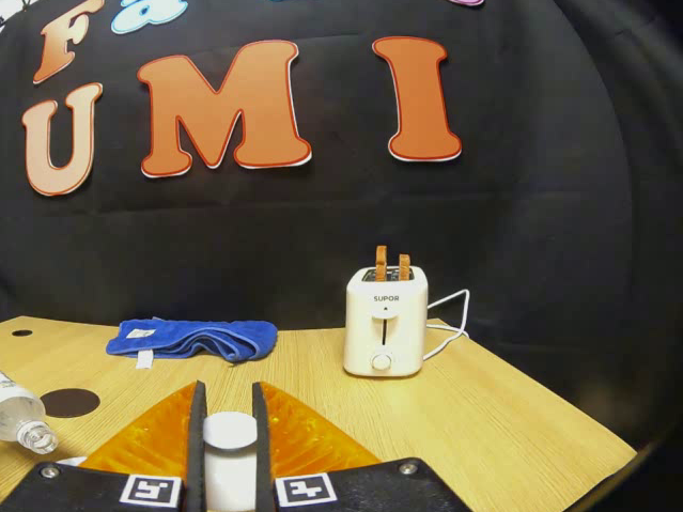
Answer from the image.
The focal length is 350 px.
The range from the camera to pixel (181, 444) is 9 cm.
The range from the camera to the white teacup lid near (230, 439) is 10 cm.
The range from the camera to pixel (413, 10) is 56 cm.
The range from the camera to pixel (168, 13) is 56 cm.
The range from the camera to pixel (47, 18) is 54 cm.
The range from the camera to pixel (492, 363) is 46 cm.
